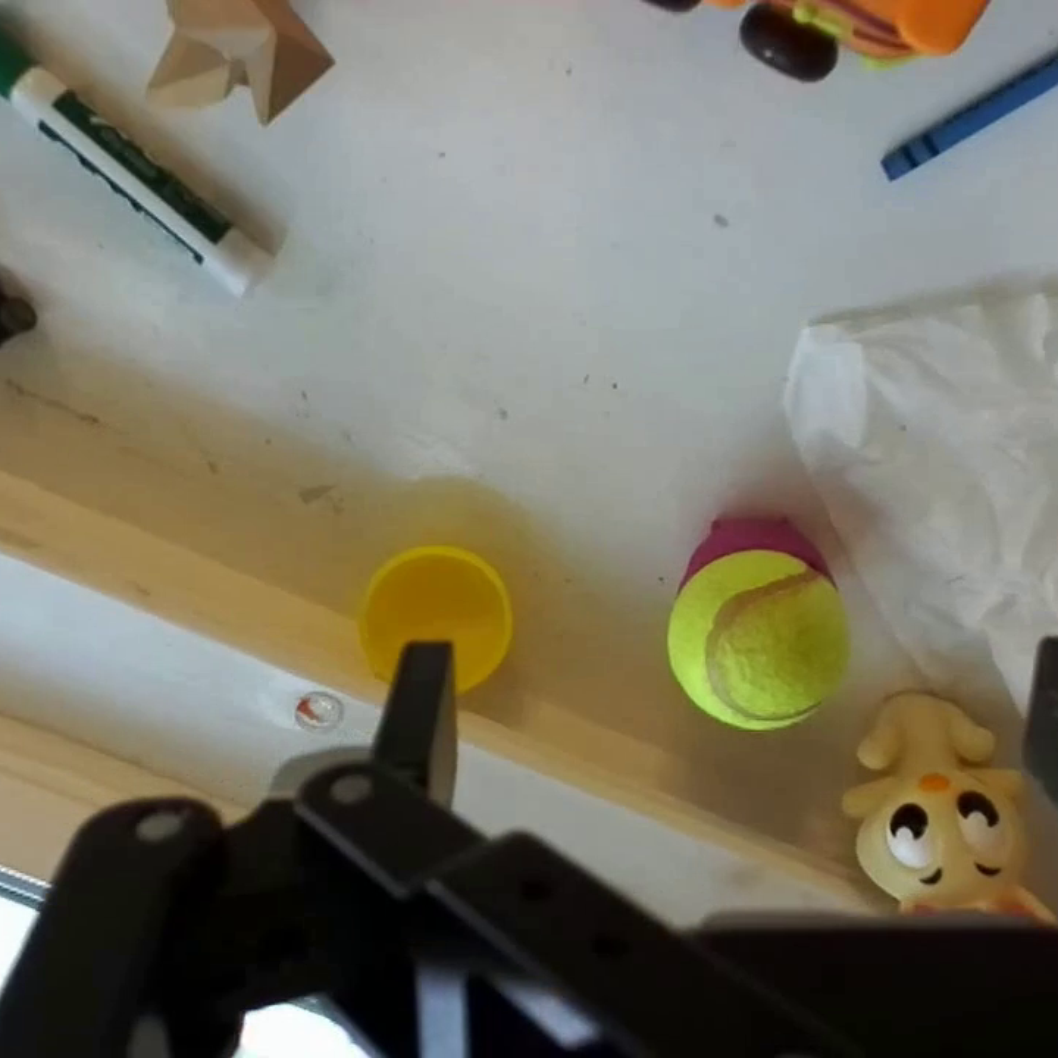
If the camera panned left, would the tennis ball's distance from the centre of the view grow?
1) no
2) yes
2
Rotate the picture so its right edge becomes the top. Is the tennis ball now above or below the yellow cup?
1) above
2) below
1
